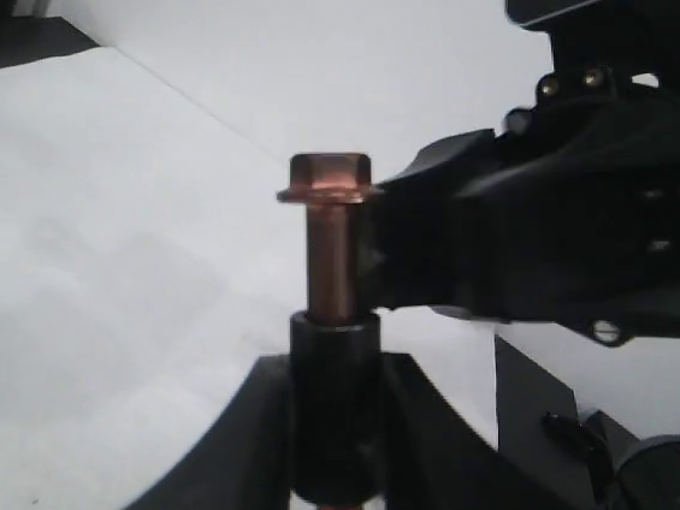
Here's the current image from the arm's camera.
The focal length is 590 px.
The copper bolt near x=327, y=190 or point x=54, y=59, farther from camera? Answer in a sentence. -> Between the copper bolt near x=327, y=190 and point x=54, y=59, the more distant from the lens is point x=54, y=59.
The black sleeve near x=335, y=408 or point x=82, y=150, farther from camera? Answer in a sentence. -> Between the black sleeve near x=335, y=408 and point x=82, y=150, the more distant from the lens is point x=82, y=150.
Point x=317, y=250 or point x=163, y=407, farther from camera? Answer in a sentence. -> Between point x=317, y=250 and point x=163, y=407, the more distant from the lens is point x=163, y=407.
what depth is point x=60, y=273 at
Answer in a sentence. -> From where the picture was taken, point x=60, y=273 is about 16.5 inches away.
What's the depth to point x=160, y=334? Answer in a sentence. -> The camera depth at point x=160, y=334 is 17.0 inches.
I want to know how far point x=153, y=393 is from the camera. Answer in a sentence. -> From the viewpoint of this photo, point x=153, y=393 is 15.5 inches away.
